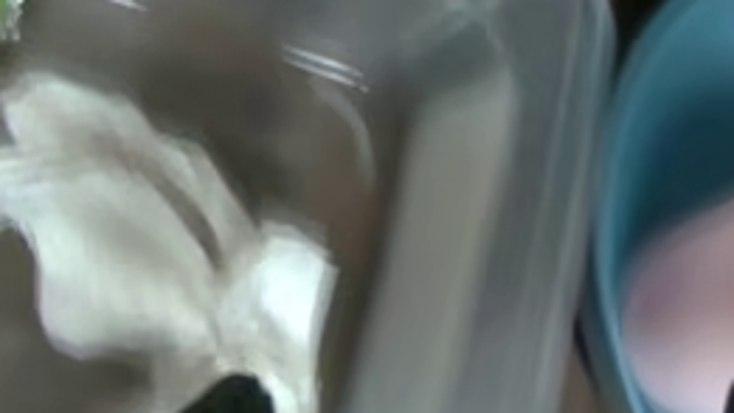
From the viewpoint of this photo, the spot at <600, 304> is 9.0 inches away.
The distance from the camera to the spot at <454, 184> is 8.6 inches.
The straight-line distance between the spot at <91, 276> and the spot at <625, 35> is 7.3 inches.
Looking at the spot at <184, 63> and the spot at <625, 35>, the camera sits closer to the spot at <184, 63>.
The estimated distance from the spot at <724, 46> to the spot at <184, 63> is 6.8 inches.
The camera is separated from the spot at <530, 200> by 7.2 inches.
